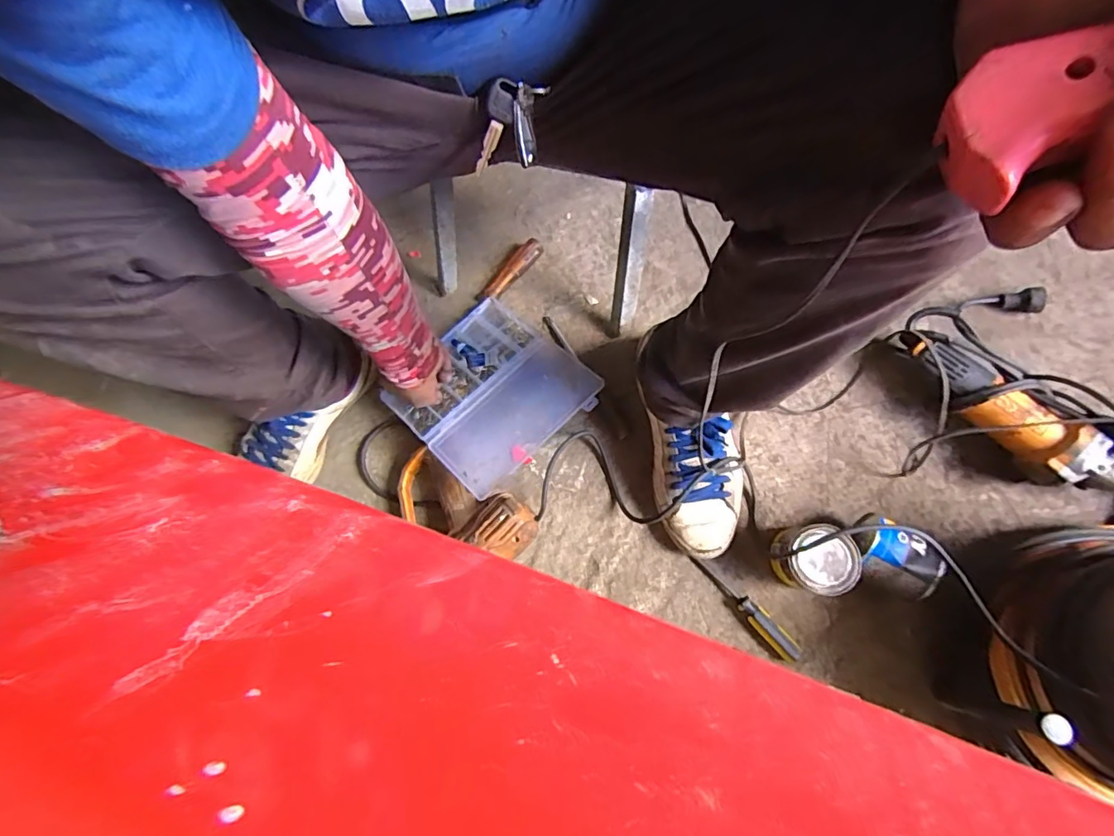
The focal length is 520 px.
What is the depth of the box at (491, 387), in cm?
67.7
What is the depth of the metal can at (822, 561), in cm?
58.3
